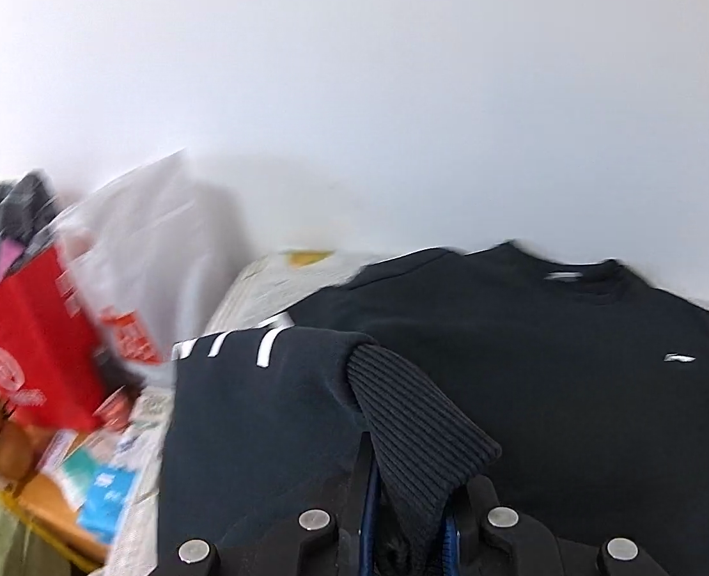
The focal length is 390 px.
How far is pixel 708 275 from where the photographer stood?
1.484 feet

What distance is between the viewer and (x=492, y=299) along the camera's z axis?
15.87 inches

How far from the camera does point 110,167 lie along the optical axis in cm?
49.9

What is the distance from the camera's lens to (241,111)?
44.8cm

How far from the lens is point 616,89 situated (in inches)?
14.26

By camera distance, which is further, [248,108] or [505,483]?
[248,108]

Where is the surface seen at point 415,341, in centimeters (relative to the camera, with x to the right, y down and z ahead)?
(5.2, 4.5, 33.2)

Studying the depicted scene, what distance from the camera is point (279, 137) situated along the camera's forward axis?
1.517ft

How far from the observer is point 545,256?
496 mm

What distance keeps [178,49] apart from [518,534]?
22.21 inches

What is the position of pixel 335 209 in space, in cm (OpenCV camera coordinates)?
(-2.5, -10.2, 50.6)

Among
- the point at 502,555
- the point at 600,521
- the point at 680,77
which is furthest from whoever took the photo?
the point at 680,77

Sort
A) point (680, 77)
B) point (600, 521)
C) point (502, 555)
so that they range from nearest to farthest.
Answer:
1. point (502, 555)
2. point (600, 521)
3. point (680, 77)

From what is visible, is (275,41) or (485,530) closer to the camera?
(485,530)

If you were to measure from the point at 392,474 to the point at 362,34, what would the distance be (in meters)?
0.45

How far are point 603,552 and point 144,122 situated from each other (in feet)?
1.99

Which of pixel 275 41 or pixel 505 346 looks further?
pixel 275 41

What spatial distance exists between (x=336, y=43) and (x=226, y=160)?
0.20m

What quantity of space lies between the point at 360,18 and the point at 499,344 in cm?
38.5

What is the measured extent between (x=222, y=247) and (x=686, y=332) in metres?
0.64

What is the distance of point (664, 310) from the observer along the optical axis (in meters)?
0.40

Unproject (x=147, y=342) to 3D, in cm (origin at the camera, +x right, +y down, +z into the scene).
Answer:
(-27.3, 6.2, 46.3)

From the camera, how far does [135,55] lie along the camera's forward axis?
0.41m
